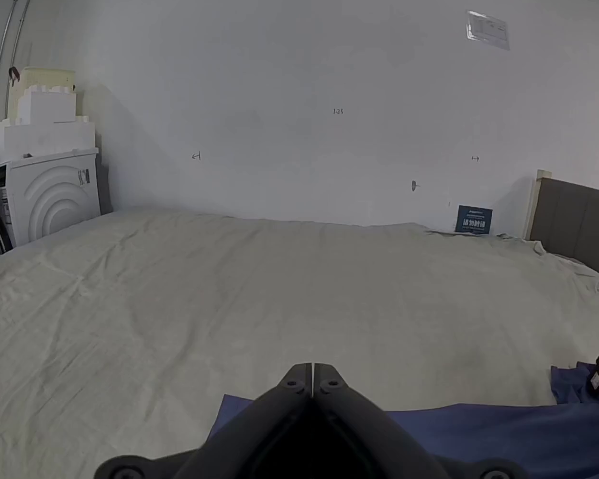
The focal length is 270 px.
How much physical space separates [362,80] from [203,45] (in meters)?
0.755

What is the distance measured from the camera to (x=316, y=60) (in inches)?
38.14

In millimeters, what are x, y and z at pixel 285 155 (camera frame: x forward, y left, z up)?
(1111, 59, 356)

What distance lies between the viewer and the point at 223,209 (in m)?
1.228

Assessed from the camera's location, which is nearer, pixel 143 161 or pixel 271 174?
pixel 271 174

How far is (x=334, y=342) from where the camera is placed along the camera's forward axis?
1.264ft

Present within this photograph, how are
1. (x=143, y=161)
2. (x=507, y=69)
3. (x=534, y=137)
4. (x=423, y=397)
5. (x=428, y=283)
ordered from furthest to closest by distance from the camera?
1. (x=143, y=161)
2. (x=534, y=137)
3. (x=507, y=69)
4. (x=428, y=283)
5. (x=423, y=397)

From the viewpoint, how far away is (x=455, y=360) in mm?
333

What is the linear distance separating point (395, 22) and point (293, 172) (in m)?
0.805

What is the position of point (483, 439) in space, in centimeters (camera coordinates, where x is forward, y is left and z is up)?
(20.2, -20.6, -22.5)

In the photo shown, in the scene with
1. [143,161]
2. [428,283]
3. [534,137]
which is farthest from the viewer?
[143,161]

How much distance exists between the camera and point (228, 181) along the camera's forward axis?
118.6 centimetres

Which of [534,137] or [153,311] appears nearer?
[153,311]

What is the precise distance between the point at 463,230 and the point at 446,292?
701 mm

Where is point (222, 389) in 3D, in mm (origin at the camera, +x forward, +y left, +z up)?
(292, 97, -183)

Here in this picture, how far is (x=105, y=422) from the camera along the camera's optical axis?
0.694 ft

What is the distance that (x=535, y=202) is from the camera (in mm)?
885

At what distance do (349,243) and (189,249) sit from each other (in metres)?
0.468

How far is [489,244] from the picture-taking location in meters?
0.843

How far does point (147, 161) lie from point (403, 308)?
134.9 cm

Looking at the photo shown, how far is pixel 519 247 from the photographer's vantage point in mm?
796

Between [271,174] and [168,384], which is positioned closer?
[168,384]

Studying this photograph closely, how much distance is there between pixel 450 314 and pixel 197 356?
1.445ft
